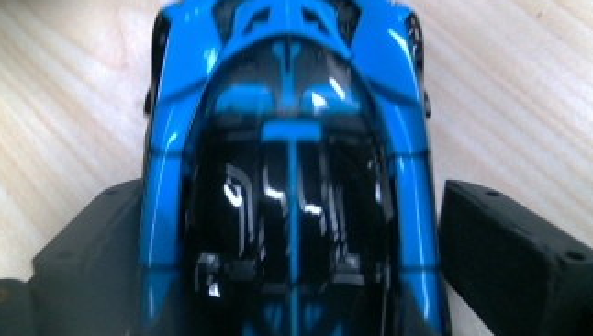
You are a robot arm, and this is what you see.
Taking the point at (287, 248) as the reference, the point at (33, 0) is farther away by 5.8 cm.
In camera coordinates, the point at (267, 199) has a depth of 7.0 cm.
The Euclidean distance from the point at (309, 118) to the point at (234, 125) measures 1.4 cm.
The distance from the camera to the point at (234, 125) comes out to 7.6 cm.
